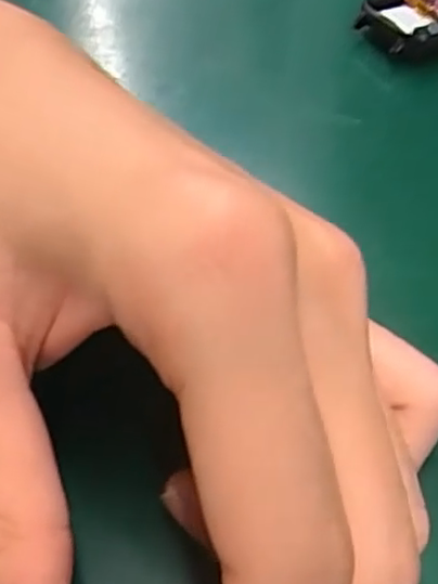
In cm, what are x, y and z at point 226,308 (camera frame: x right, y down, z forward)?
(0.1, 0.2, 10.0)

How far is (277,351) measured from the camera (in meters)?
0.100

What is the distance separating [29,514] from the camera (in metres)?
0.109

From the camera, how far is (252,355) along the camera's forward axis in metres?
0.100

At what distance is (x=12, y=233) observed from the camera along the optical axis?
0.404ft

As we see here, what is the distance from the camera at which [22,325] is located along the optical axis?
124 mm

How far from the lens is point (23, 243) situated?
0.123 m

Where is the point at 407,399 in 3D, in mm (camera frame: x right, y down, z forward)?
(38, 22, 147)

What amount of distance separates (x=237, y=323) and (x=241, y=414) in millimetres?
13

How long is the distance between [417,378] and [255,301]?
0.062m

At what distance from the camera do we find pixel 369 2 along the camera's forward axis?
0.274m

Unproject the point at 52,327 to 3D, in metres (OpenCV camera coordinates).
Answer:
(-0.029, 0.006, 0.125)

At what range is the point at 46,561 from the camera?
0.107m

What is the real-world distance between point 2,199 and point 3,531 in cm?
5.6

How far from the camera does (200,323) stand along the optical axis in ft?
0.329

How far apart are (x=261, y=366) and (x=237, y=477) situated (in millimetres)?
16
